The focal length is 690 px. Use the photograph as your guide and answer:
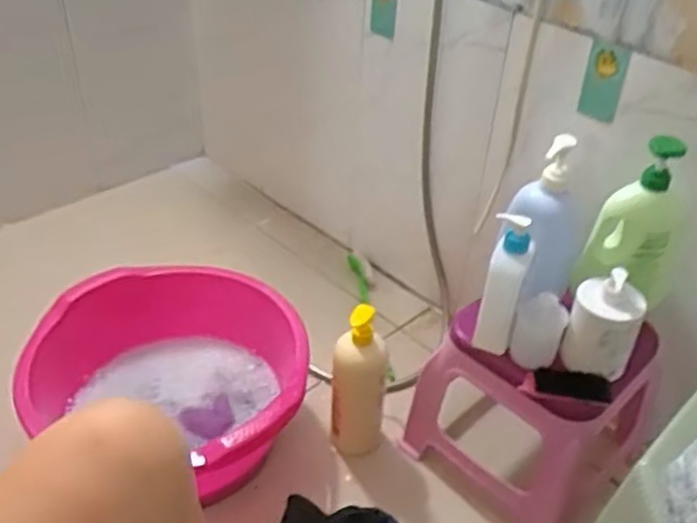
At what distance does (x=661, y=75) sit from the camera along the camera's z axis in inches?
34.42

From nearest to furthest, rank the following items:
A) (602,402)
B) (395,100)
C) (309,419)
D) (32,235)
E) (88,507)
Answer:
(88,507) < (602,402) < (309,419) < (395,100) < (32,235)

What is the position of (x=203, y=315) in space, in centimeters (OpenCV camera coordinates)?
(-25.0, 9.3, 120.9)

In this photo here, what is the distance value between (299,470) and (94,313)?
43.6 cm

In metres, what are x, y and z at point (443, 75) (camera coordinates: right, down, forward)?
(0.160, -0.312, 1.146)

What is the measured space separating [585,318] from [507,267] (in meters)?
0.12

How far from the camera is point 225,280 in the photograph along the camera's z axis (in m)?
1.18

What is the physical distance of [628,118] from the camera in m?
0.93

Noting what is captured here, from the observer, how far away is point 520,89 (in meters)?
1.04

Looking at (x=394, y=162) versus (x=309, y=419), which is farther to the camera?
(x=394, y=162)

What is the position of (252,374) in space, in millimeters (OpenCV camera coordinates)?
(-159, 188, 1165)

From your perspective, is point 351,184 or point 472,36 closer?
point 472,36

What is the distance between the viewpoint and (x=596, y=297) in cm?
85.1

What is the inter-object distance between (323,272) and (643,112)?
79.9 cm

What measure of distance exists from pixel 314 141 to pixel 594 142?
2.625ft

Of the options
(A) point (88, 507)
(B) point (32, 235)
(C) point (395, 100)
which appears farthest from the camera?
(B) point (32, 235)

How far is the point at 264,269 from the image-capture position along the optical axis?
1573 millimetres

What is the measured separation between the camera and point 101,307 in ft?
3.91

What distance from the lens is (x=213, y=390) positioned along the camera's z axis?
114.1 cm

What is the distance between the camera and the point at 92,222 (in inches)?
59.94

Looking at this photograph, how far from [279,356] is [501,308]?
0.45 m

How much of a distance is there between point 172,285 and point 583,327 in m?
0.67

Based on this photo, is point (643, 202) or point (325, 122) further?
point (325, 122)
